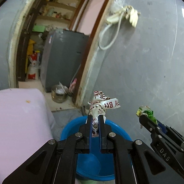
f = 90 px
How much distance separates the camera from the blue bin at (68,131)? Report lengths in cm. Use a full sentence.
Seen from the camera, the blue bin at (68,131) lies at a depth of 26.6 cm.
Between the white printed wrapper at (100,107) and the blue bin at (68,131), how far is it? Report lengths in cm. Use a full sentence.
Between the blue bin at (68,131) and the white printed wrapper at (100,107), the distance is 19.4 cm.
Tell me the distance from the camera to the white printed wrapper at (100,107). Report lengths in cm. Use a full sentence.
In camera coordinates, the white printed wrapper at (100,107) has a depth of 13.6 cm.
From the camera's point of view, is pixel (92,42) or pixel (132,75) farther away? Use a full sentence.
For pixel (132,75) versus pixel (92,42), the deeper object is pixel (92,42).
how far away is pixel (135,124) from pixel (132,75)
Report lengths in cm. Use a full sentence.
The distance separating pixel (132,75) and pixel (135,124) is roughly 38.0 cm.
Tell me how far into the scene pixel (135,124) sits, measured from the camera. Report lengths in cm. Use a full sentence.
The image puts pixel (135,124) at a depth of 58.6 cm.
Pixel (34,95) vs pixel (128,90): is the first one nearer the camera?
Yes
